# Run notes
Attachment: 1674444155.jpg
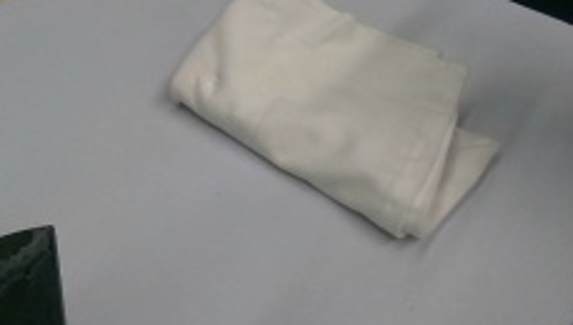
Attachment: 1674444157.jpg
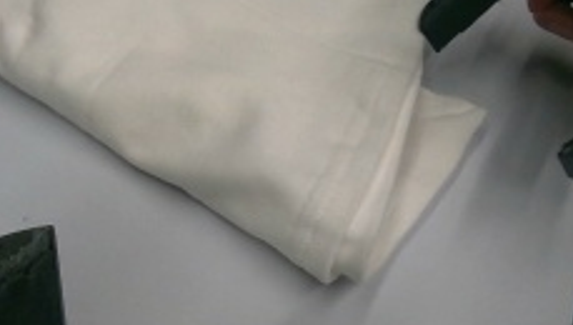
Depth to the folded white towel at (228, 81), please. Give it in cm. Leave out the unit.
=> 20.9
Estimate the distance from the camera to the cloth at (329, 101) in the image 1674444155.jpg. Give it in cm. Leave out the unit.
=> 35.3
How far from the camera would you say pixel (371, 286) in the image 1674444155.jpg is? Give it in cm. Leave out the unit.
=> 28.6
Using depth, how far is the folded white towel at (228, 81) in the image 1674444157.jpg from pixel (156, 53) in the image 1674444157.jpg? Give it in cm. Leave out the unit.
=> 3.2
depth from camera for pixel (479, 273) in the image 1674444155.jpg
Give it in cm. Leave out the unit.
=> 30.5
